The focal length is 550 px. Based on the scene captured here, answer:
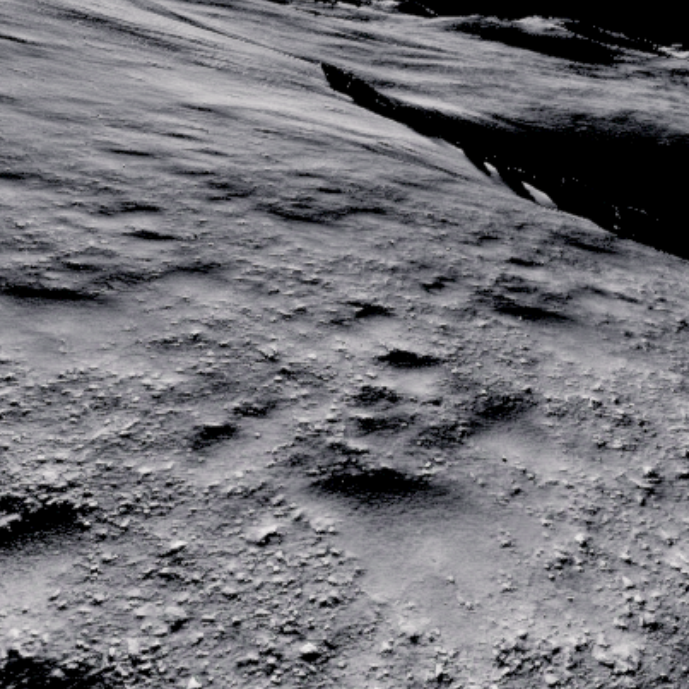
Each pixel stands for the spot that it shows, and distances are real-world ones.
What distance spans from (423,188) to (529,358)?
677 centimetres

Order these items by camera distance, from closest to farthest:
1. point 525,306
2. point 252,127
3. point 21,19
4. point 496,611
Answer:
1. point 496,611
2. point 525,306
3. point 252,127
4. point 21,19

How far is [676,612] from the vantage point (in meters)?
3.70

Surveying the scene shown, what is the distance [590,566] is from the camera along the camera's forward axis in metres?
3.95

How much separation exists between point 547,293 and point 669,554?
15.4 feet

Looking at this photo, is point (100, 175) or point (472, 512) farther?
point (100, 175)

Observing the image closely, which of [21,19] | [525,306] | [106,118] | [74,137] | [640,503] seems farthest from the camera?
[21,19]

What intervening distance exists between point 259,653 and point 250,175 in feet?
30.3

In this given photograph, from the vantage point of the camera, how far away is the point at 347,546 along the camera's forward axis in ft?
12.7

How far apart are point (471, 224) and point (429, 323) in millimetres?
4400

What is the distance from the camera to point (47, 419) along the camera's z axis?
15.0 feet

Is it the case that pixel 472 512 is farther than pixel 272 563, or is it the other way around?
pixel 472 512

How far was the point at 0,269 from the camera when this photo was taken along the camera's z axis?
6.42m

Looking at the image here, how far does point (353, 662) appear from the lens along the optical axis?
3.23 meters

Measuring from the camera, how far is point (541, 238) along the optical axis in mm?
10332

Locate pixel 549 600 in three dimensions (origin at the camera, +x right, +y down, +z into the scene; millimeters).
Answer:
(1409, 1738, 3678)

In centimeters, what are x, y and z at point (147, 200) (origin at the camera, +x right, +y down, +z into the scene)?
(-303, -227, 883)

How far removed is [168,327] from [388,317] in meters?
2.52

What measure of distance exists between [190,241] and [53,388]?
3.41 meters

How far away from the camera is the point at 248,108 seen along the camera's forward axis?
16.5m

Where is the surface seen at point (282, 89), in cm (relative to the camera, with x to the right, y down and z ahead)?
(-227, -980, 2088)

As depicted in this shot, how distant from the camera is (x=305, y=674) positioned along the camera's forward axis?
315 cm

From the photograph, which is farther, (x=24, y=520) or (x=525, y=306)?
(x=525, y=306)
